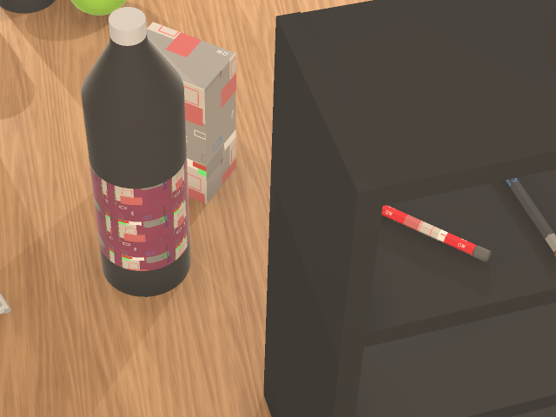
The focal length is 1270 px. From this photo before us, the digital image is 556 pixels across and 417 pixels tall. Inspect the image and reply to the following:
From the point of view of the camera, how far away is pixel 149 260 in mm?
1196

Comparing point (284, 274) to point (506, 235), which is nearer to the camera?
point (506, 235)

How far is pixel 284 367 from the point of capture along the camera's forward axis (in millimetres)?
1045

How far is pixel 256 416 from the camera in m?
1.150

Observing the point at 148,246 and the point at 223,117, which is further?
the point at 223,117

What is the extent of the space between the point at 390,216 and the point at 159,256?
1.154 feet

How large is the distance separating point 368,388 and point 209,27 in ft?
2.129

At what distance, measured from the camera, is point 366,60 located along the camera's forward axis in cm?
80.8

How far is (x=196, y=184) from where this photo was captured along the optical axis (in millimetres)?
1304

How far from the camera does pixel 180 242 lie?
1206mm

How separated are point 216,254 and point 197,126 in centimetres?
13.2

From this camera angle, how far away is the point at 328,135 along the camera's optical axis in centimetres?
76.7

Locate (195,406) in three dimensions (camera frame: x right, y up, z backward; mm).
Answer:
(-75, -179, -1155)

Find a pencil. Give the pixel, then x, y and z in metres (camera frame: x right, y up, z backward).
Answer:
(436, 233), at (0.111, -0.017, -0.892)

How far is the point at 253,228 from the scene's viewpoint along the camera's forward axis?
1.299 m

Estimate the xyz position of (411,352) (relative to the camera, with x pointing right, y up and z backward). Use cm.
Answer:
(10.5, -11.4, -100.7)

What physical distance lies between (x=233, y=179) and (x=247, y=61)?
187mm

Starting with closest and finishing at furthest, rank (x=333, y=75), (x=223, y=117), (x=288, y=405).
(x=333, y=75), (x=288, y=405), (x=223, y=117)
